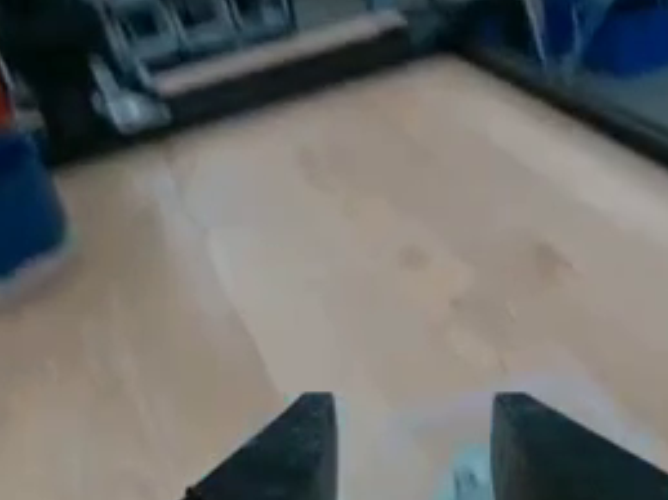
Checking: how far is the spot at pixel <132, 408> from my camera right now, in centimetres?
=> 43.6cm
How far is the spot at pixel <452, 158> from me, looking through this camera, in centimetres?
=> 62.8cm
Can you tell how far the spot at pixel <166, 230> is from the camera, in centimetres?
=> 60.5cm
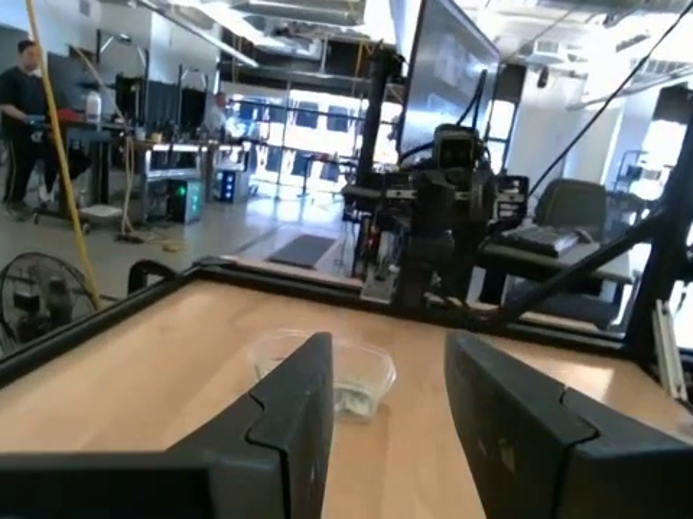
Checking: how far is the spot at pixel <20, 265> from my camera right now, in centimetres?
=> 159.6cm
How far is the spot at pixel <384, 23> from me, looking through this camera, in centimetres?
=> 453.5cm
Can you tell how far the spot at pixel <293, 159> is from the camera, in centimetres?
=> 516.2cm
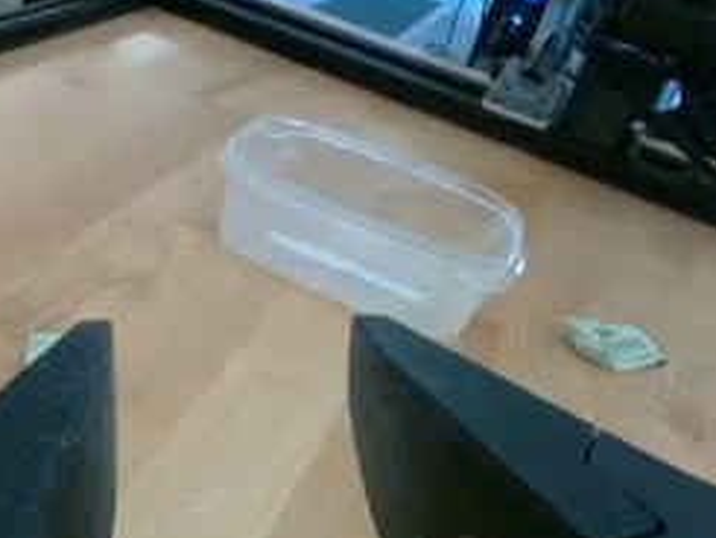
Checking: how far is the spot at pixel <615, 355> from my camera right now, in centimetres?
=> 50.4cm
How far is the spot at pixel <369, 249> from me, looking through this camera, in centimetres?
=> 44.7cm
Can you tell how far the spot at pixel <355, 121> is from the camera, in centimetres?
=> 68.5cm
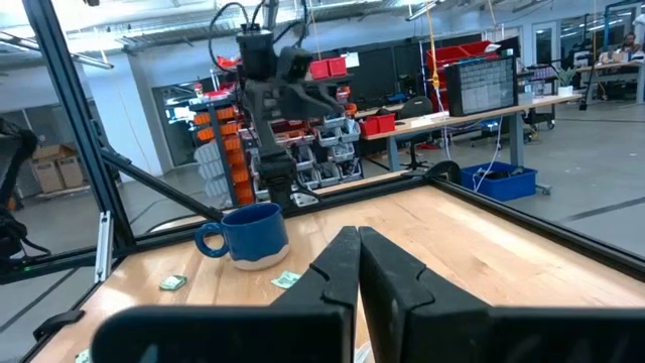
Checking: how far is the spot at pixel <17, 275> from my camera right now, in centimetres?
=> 65.5cm
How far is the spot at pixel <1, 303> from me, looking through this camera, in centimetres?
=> 246.6cm
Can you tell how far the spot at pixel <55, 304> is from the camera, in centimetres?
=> 230.1cm
